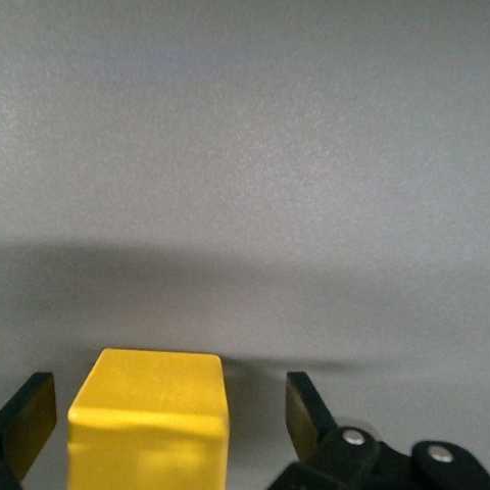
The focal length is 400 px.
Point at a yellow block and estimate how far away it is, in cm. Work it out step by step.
Position in the image: (148, 415)
Edges: (68, 419), (228, 419)
Size in the image = 228 − 68 = 160 px
Physical size ≈ 4.6 cm
Distance = focal length × physical size ÷ size in the image = 400 × 4.6 ÷ 160 = 11.5 cm
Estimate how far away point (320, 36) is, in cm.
14.8
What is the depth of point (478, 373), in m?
0.160
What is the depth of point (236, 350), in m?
0.159
